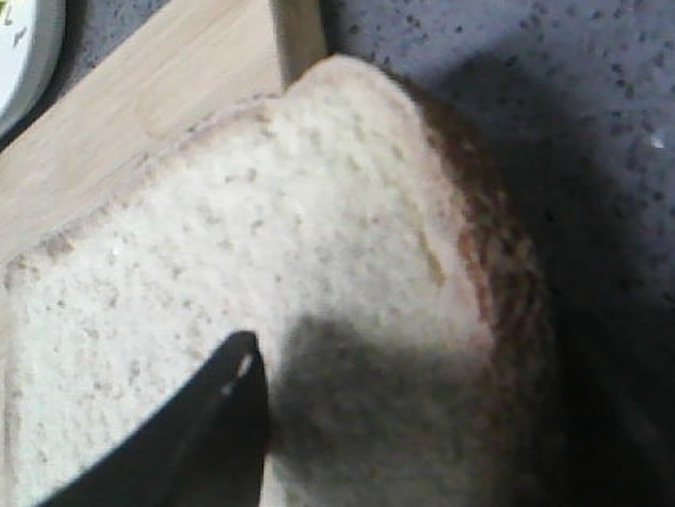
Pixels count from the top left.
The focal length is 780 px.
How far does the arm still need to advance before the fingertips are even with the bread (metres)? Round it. 0.02m
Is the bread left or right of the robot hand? Left
